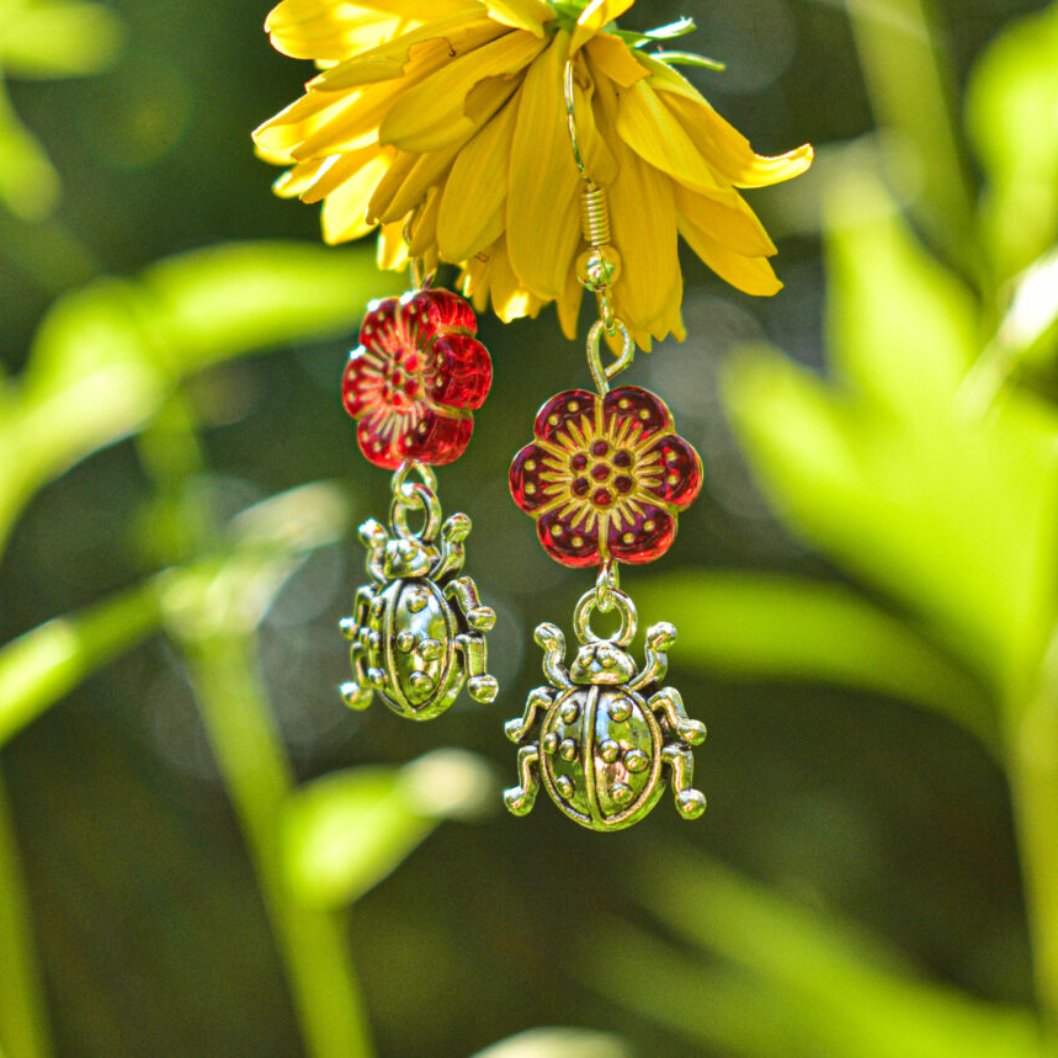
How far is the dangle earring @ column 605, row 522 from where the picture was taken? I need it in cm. That's 13.9 centimetres.
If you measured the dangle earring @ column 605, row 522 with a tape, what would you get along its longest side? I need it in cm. 5.7 centimetres end to end.
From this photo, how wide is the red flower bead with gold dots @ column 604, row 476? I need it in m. 0.014 metres or so.
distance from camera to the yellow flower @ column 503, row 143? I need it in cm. 13.7 centimetres.
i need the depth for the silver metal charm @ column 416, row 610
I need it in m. It's 0.142 metres away.
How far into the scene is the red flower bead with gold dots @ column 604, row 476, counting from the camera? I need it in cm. That's 13.9 centimetres.
